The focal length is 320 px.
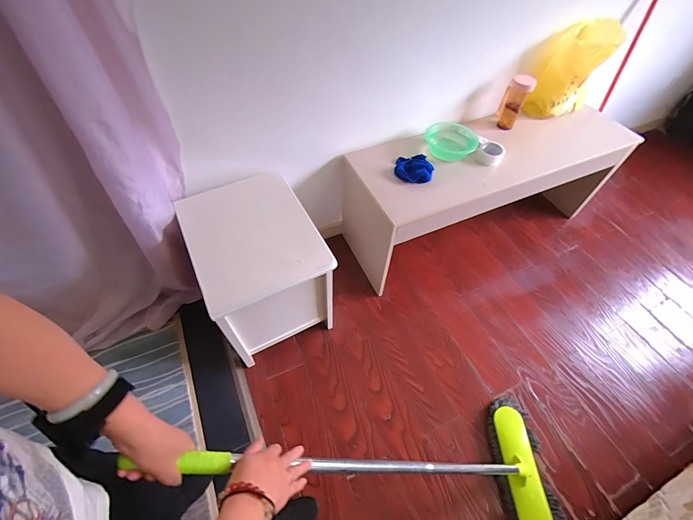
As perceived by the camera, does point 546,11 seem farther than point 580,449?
Yes

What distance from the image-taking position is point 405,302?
1.40m

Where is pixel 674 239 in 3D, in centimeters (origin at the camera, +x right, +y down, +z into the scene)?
(180.1, -11.0, 175.6)

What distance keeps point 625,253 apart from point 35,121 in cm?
235.8

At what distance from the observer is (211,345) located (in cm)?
119.6

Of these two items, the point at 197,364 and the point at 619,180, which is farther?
the point at 619,180

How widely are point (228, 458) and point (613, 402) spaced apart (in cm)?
140.5

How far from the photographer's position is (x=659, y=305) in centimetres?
145.4

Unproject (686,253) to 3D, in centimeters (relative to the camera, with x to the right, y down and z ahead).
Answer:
(179.3, -3.2, 168.7)

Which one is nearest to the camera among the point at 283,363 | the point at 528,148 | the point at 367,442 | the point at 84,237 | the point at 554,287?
the point at 84,237

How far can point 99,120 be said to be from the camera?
2.463 feet

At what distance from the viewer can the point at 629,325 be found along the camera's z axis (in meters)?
1.40

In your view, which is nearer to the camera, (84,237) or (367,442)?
(84,237)

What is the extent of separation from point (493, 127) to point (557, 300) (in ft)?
2.75

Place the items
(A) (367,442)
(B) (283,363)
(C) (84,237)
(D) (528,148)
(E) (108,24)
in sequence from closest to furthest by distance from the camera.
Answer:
(E) (108,24) → (C) (84,237) → (A) (367,442) → (B) (283,363) → (D) (528,148)

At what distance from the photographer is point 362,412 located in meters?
1.14

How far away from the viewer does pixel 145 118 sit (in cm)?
90.4

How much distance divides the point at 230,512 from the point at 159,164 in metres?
0.95

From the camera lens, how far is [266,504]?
1.351 feet

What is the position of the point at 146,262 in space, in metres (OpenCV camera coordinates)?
(-0.692, 0.009, 1.105)

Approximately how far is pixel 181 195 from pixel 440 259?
3.701 ft

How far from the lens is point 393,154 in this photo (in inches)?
49.93

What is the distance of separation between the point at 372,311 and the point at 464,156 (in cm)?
72.9
